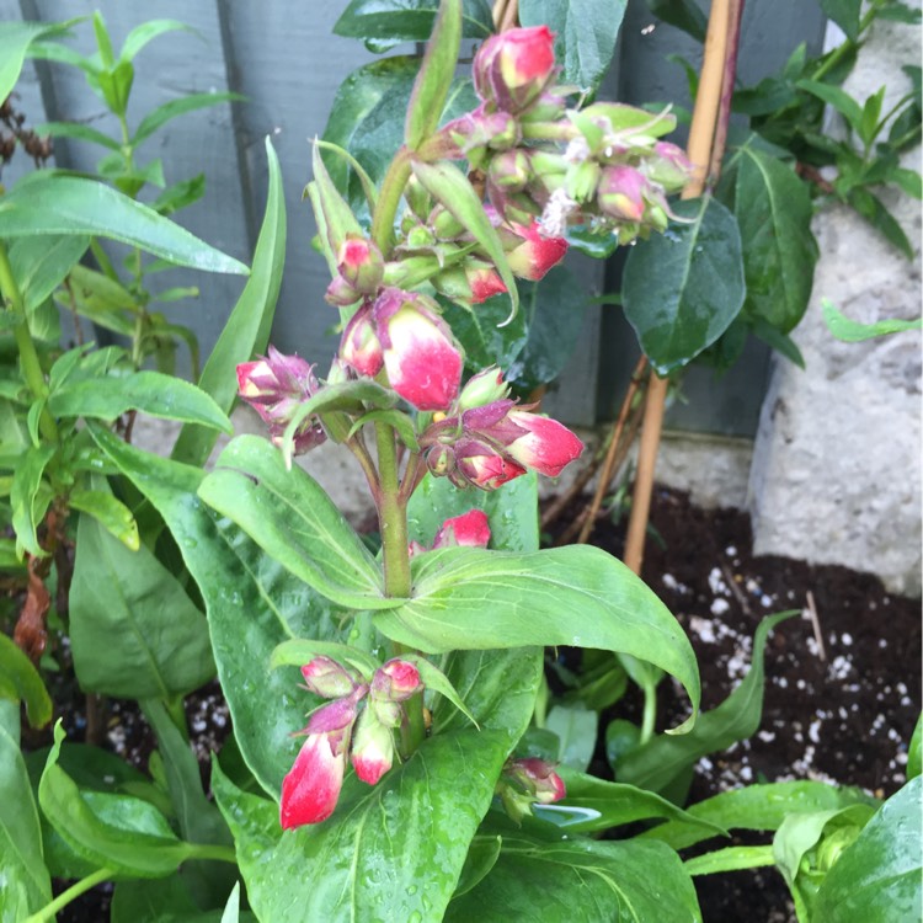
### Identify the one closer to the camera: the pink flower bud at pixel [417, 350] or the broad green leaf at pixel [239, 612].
The pink flower bud

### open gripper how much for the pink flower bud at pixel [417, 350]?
0.018 m

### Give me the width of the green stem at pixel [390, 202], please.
0.005 m

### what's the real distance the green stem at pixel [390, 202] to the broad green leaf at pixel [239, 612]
0.143 m

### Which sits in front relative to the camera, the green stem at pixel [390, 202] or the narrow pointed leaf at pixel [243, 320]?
The green stem

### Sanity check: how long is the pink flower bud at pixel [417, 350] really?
0.032 m

